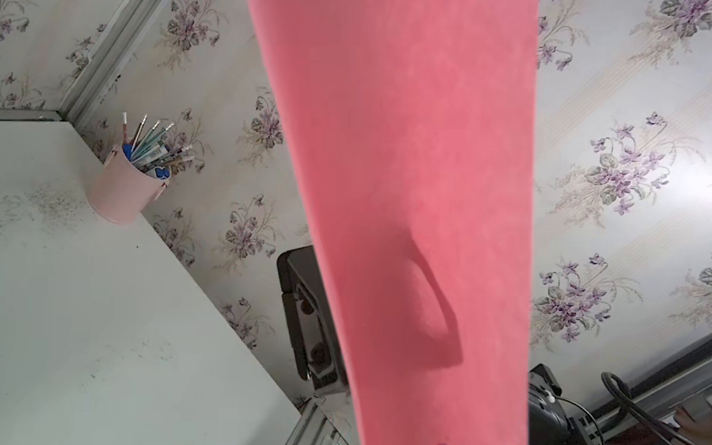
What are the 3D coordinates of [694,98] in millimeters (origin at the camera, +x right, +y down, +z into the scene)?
(477, -165, 647)

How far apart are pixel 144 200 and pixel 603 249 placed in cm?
76.8

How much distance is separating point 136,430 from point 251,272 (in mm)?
355

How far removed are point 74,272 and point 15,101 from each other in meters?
0.359

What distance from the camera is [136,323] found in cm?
66.7

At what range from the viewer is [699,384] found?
2.225 feet

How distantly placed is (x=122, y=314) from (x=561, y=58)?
763 millimetres

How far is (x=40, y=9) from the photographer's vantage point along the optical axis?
67.3 cm

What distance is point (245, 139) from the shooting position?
825 millimetres

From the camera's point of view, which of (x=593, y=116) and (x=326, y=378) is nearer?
(x=326, y=378)

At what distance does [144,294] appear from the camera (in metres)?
0.715

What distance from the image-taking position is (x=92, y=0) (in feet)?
2.408

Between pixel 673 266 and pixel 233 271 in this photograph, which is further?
pixel 233 271

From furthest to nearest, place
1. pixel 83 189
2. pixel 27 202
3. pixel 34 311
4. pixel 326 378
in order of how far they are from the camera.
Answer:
pixel 83 189 → pixel 27 202 → pixel 34 311 → pixel 326 378

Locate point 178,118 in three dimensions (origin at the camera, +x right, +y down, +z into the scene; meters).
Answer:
(-0.353, -0.191, 0.847)

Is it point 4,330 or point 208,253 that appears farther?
point 208,253

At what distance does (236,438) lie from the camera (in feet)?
2.236

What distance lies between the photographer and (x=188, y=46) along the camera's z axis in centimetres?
81.5

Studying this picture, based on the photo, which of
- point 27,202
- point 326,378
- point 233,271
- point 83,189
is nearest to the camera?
point 326,378

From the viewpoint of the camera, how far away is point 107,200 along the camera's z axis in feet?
2.422

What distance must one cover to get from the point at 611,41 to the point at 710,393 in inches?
19.97

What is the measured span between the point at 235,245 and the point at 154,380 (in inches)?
11.77

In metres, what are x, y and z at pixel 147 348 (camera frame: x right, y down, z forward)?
(-0.320, 0.180, 0.654)
